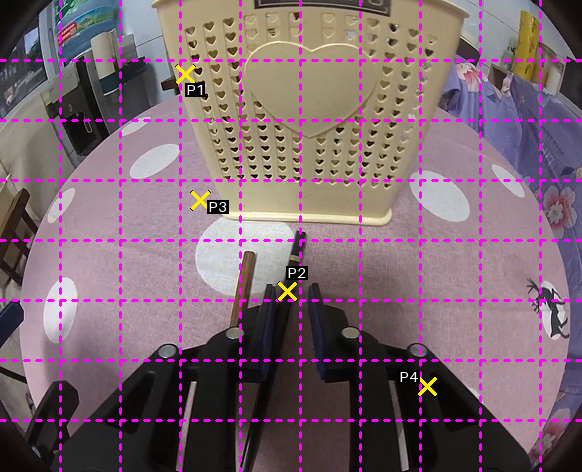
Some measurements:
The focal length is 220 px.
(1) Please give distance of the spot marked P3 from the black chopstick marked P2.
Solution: Looks like 11.2 centimetres.
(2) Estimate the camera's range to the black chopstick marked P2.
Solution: That's 12.8 centimetres.
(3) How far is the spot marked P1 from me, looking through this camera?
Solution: Roughly 7.7 centimetres from the viewpoint.
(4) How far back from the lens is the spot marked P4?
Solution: About 4.7 centimetres.
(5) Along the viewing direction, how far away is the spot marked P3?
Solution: Somewhere near 18.0 centimetres.
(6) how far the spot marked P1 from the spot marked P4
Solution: It comes to 15.6 centimetres.
